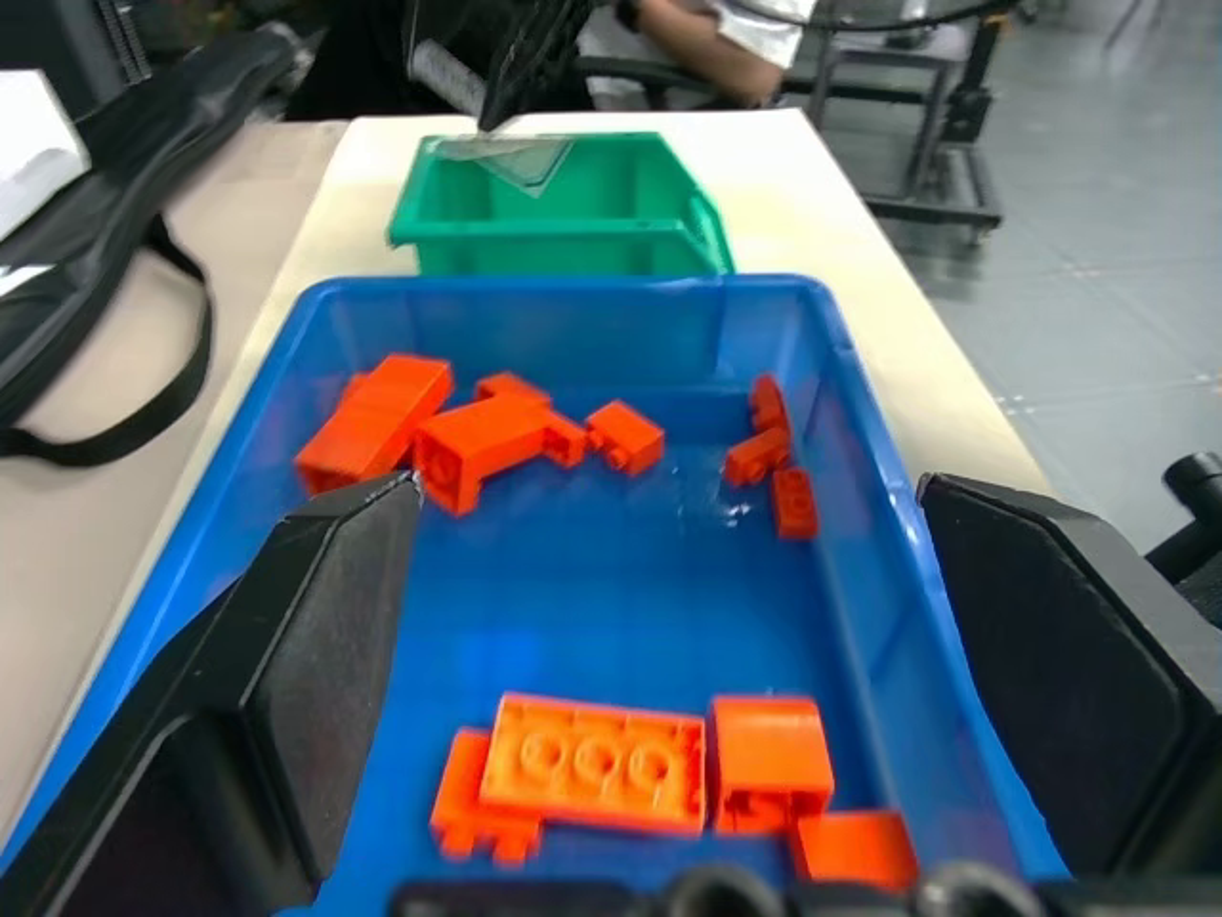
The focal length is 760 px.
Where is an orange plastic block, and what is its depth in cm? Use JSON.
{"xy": [566, 763], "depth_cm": 20.5}
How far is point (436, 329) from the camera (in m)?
0.335
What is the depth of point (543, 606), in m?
0.267
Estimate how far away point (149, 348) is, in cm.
38.7
